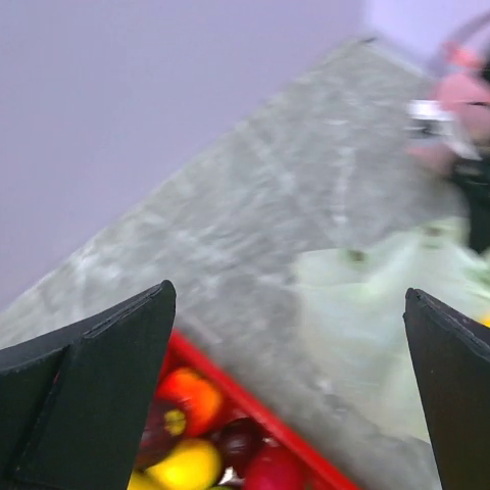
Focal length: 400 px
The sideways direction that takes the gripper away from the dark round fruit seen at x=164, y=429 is right.
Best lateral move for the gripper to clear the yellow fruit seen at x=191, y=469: right.
